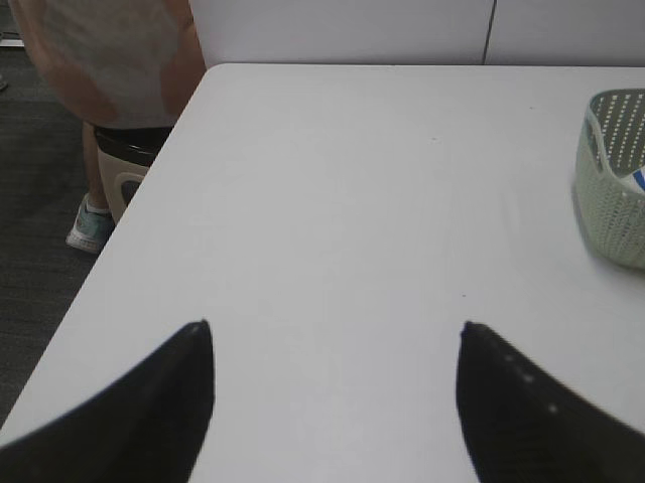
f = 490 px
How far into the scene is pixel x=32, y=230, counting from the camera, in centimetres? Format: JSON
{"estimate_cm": 137.9}
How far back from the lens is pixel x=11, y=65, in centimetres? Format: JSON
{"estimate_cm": 201.2}
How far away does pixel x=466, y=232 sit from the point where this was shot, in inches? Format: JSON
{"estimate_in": 18.8}
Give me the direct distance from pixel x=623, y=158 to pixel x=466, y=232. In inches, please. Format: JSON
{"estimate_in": 7.8}
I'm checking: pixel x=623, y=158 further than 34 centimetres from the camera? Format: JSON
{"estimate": true}
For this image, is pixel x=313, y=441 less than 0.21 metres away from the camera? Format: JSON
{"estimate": false}
